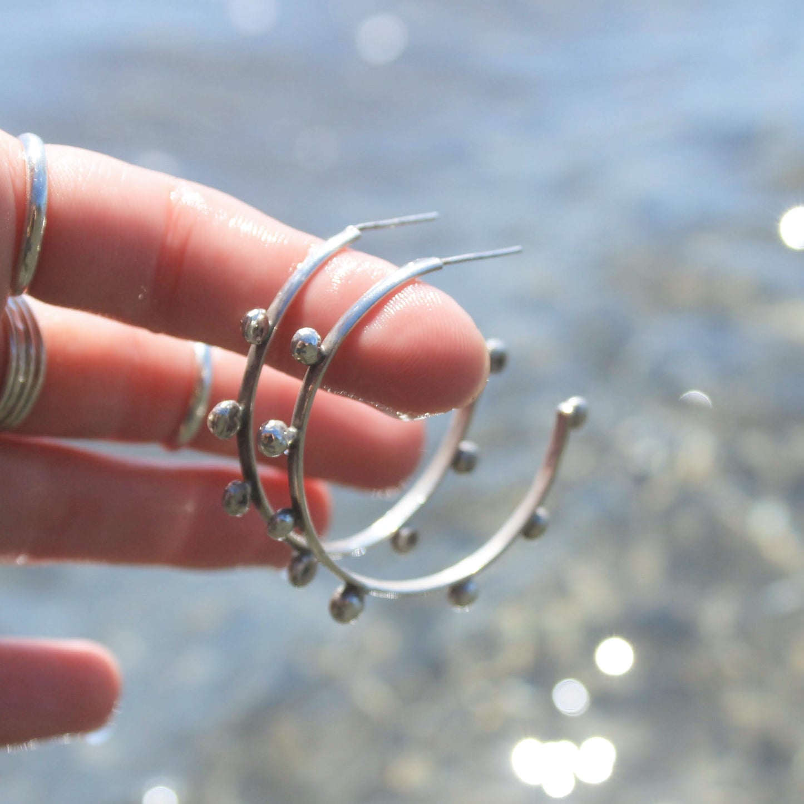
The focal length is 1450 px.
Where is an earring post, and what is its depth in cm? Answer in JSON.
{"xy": [397, 221], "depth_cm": 17.6}
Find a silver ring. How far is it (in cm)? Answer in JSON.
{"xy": [32, 212], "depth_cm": 16.2}
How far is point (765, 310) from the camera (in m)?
0.261
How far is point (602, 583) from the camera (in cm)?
22.1
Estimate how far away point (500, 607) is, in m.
0.220
